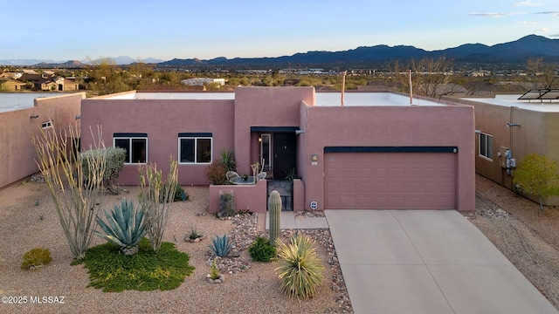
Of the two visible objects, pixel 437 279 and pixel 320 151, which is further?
pixel 320 151

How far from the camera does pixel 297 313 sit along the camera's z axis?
8.57 m

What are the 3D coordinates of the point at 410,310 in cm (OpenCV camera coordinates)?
(240, 281, 873)

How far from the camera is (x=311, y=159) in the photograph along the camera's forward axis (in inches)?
605

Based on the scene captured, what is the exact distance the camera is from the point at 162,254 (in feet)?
36.4

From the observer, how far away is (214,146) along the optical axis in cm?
1888

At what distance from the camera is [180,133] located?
18.8 m

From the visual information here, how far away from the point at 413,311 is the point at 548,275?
12.4 feet

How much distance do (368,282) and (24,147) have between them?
54.3ft

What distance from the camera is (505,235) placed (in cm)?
1288

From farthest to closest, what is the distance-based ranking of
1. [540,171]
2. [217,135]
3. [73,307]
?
[217,135] > [540,171] > [73,307]

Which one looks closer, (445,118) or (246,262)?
(246,262)

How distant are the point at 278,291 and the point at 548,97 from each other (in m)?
17.5

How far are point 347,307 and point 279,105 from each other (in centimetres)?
1081

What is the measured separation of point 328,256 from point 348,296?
7.05ft

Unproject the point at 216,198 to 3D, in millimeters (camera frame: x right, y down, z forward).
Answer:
(-1986, 1301, 15008)

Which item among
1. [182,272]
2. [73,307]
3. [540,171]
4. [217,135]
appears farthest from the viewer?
[217,135]

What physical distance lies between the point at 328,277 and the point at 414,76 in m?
34.0

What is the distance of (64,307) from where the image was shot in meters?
8.68

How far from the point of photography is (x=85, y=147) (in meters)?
18.9

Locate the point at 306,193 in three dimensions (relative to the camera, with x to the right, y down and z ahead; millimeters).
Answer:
(859, 1169, 15438)

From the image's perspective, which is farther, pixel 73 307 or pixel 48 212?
pixel 48 212

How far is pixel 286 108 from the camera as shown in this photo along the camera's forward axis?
18.5 meters
